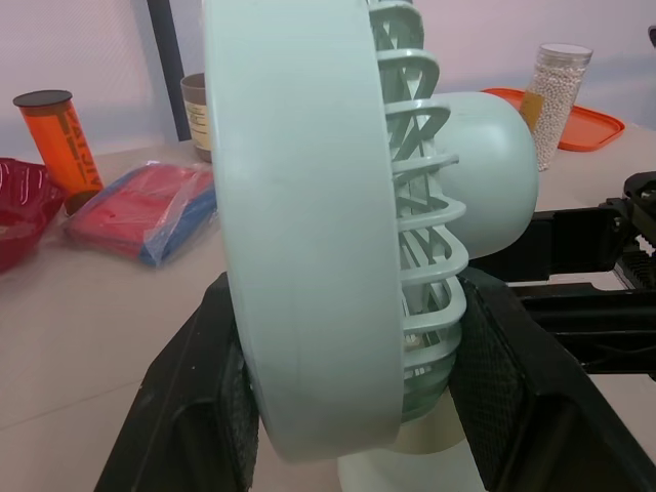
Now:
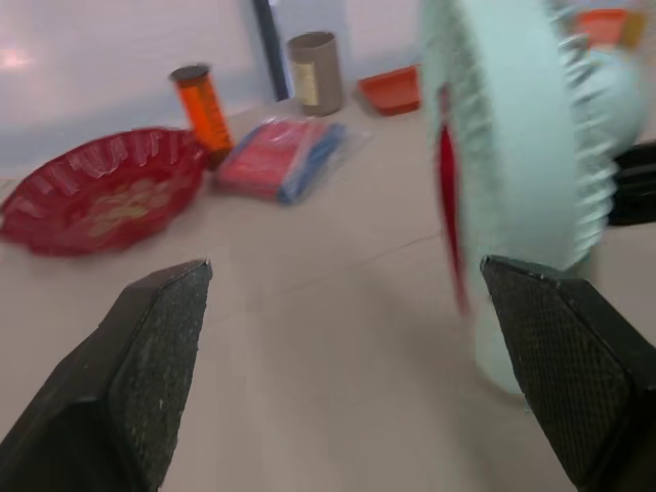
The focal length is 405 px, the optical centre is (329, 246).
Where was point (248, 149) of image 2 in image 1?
[116, 195]
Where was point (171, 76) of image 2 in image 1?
[17, 100]
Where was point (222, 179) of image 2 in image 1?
[75, 230]
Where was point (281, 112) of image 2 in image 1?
[173, 154]
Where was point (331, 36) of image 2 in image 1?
hidden
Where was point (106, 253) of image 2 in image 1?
out of view
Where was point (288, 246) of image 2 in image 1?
[139, 322]
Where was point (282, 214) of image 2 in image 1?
[142, 279]
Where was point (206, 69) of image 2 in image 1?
[68, 95]
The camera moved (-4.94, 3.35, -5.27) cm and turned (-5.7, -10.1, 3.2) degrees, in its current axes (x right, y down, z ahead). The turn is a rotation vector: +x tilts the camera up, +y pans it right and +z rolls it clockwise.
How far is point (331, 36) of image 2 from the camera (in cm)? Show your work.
Same point in image 1: hidden, so can't triangulate
Estimated depth: about 54.4 cm
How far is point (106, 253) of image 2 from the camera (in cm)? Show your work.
Same point in image 1: out of view, so can't triangulate
Estimated depth: about 42.3 cm
